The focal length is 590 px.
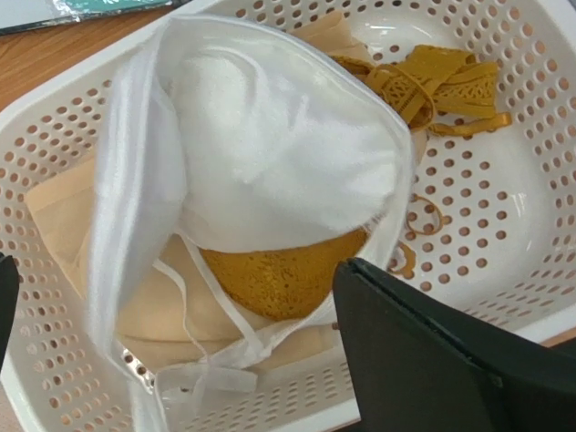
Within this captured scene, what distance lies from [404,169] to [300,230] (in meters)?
0.061

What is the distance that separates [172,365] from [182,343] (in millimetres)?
17

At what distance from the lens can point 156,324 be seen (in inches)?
13.97

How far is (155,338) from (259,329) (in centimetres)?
6.4

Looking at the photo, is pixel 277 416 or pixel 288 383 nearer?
pixel 277 416

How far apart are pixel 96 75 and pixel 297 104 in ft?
0.434

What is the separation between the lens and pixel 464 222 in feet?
1.278

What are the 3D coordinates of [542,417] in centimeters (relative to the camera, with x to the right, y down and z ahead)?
(2.7, 2.2, 7.1)

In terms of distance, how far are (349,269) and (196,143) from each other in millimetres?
173

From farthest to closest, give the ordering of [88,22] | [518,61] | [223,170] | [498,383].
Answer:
[88,22]
[518,61]
[223,170]
[498,383]

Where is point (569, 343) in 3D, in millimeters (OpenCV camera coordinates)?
(160, 74, 381)

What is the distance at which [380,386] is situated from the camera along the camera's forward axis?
12.2 centimetres

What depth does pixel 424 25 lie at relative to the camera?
1.319 feet

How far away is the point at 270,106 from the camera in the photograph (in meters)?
0.293

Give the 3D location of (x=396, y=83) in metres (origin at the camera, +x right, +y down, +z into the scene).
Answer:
(0.064, -0.081, 0.377)

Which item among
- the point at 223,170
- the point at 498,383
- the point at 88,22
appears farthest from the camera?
the point at 88,22

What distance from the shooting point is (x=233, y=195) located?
30.6 cm

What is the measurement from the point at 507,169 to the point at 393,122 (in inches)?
4.47

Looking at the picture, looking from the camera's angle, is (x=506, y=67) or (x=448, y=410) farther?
(x=506, y=67)

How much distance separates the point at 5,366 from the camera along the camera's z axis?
12.27 inches

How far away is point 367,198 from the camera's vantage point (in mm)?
319

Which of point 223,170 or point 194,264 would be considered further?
point 194,264

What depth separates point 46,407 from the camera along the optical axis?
31.8 centimetres
